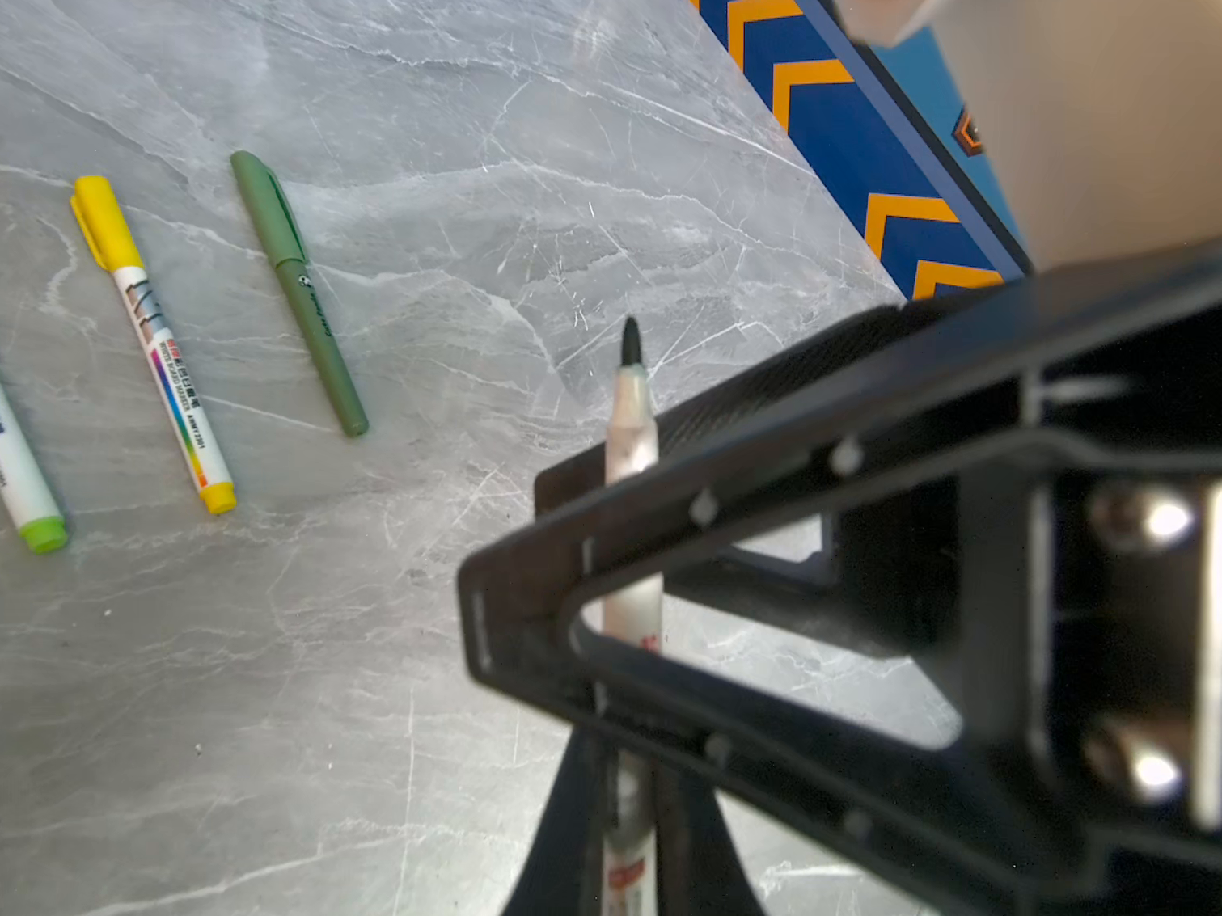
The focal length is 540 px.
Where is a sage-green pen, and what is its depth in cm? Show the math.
Location: (265, 200)
Edge pixels: (245, 151), (361, 434)
Apparent size = √((361 - 245)² + (434 - 151)²) = 306 px
True size ≈ 13.9 cm
Depth = focal length × true size / apparent size = 540 × 13.9 / 306 = 24.5 cm
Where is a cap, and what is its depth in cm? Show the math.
Location: (93, 200)
Edge pixels: (83, 177), (121, 267)
Apparent size = √((121 - 83)² + (267 - 177)²) = 98 px
True size ≈ 3.9 cm
Depth = focal length × true size / apparent size = 540 × 3.9 / 98 = 21.5 cm
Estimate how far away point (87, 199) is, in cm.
21.5
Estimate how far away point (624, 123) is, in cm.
41.1
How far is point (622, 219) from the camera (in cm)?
36.9
